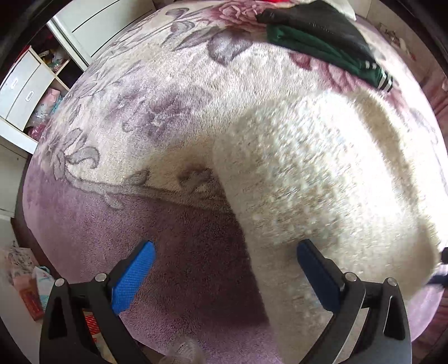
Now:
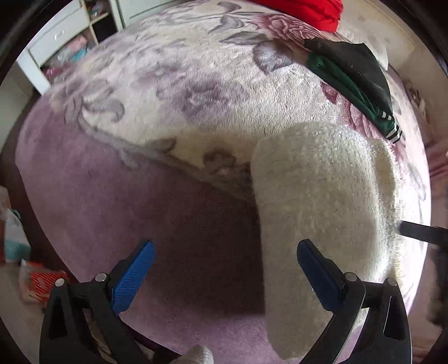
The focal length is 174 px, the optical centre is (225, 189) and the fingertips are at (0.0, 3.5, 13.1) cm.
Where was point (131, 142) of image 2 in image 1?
[111, 183]
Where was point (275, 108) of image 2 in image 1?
[243, 98]
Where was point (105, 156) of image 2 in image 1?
[94, 203]
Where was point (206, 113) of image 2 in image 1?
[171, 130]
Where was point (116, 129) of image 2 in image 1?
[96, 174]
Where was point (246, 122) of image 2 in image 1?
[214, 124]
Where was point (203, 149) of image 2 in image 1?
[176, 170]
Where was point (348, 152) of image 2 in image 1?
[322, 118]
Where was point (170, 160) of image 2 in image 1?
[148, 191]
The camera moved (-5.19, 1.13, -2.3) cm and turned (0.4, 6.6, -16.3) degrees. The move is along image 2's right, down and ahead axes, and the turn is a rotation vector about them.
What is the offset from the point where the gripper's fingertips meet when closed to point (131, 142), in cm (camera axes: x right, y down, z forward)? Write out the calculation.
Match in image 1: (111, 183)
Lens distortion: too large to triangulate
Estimated depth ~ 23.8 cm
Right of the camera ~ -14.8 cm
Down from the camera ~ -7.5 cm
From the fingertips = (right, down, depth) - fingertips = (-14.8, -7.5, 23.8) - (0.0, 3.5, 13.1) = (-14.8, -11.0, 10.7) cm
Between the fingers? no
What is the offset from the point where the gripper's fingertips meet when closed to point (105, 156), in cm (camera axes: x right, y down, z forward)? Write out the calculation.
Match in image 1: (94, 203)
Lens distortion: too large to triangulate
Estimated depth ~ 22.7 cm
Right of the camera ~ -19.2 cm
Down from the camera ~ -5.3 cm
From the fingertips = (right, down, depth) - fingertips = (-19.2, -5.3, 22.7) - (0.0, 3.5, 13.1) = (-19.2, -8.8, 9.6) cm
Between the fingers? no
